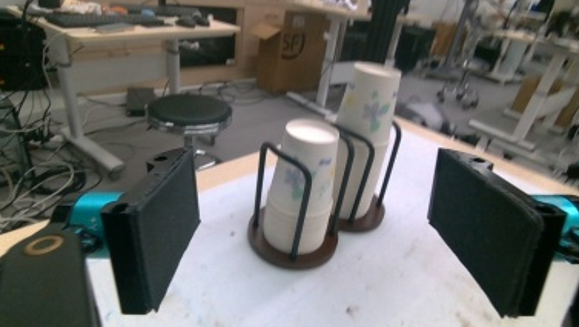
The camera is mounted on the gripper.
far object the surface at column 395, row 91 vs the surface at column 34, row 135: The surface at column 34, row 135.
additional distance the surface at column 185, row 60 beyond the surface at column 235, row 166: 2.01 m.
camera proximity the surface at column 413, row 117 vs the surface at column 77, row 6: The surface at column 77, row 6.
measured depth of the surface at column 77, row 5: 1.42 m.
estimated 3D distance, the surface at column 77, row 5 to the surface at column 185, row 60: 1.15 m.
